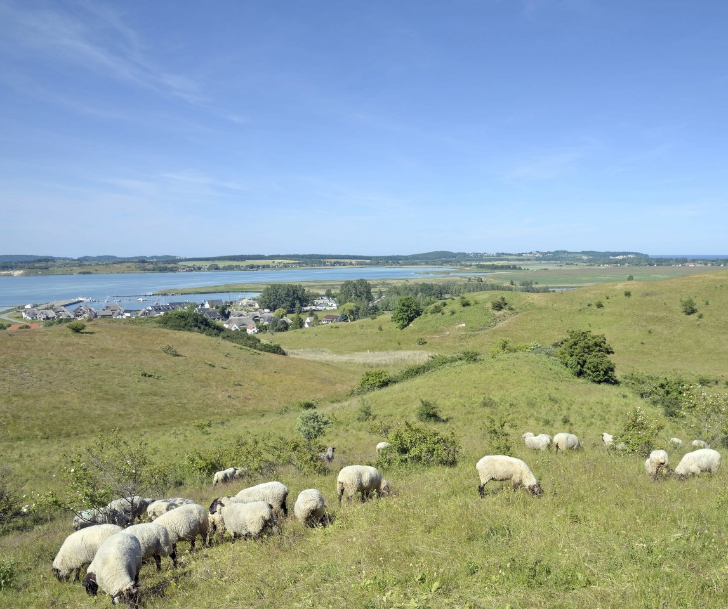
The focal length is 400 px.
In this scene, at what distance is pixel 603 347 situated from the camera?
38.0 meters

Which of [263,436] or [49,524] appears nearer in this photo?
[49,524]

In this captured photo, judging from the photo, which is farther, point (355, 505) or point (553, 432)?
point (553, 432)

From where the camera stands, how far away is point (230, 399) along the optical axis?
148 feet

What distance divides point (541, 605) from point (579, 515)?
3937 millimetres

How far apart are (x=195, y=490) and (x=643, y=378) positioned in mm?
40097

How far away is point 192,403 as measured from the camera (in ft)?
138

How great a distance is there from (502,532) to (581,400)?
24765 mm

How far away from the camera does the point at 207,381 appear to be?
48688 mm

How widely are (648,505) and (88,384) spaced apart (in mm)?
46362

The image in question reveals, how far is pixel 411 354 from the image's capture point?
223 ft

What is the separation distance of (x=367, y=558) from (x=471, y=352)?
37.9m

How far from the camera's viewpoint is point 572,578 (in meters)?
6.59

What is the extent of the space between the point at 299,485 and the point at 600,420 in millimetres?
20617

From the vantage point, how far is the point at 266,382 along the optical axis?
52.4 meters

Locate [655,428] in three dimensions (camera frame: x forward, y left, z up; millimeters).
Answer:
(16906, -12284, -5221)

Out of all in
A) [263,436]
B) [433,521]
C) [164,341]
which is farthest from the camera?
[164,341]

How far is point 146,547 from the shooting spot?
8789mm

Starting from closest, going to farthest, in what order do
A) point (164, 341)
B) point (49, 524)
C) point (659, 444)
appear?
point (49, 524) < point (659, 444) < point (164, 341)

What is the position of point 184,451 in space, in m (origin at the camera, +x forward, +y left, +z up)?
(26.31, 11.76, -9.66)

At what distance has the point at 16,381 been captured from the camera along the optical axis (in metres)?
37.3

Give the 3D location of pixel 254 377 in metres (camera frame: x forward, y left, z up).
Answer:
(53.34, 14.49, -9.65)

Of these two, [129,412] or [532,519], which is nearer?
[532,519]
